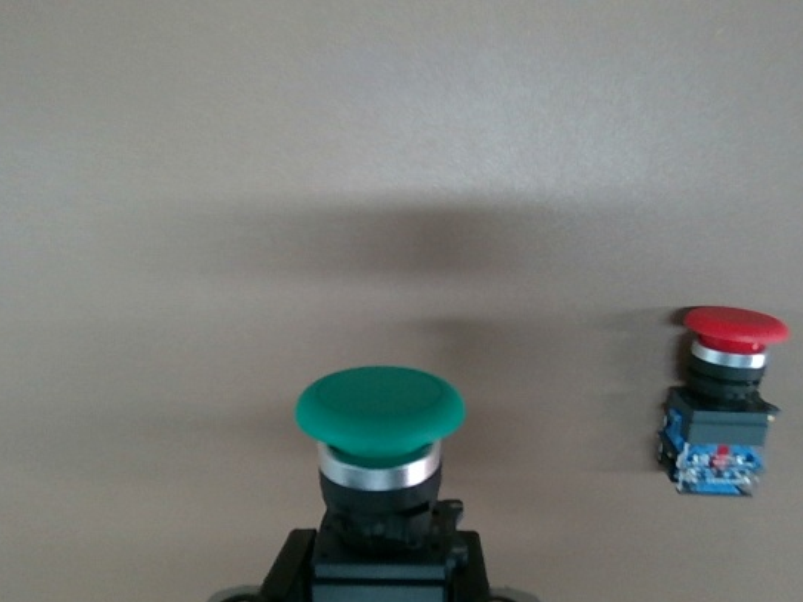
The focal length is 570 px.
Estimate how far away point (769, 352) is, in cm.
25.6
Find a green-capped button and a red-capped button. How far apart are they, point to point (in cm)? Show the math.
Green-capped button: pixel (380, 413), depth ≈ 12.9 cm
Red-capped button: pixel (725, 329), depth ≈ 22.6 cm
Offset in the image plane ≈ 13.1 cm
Depth offset = 22.6 - 12.9 = 9.7 cm
Total distance = sqrt(offset in the image plane^2 + depth offset^2) = sqrt(13.1^2 + 9.7^2) = 16.3 cm
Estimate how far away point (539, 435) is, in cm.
27.4
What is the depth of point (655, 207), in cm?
24.2
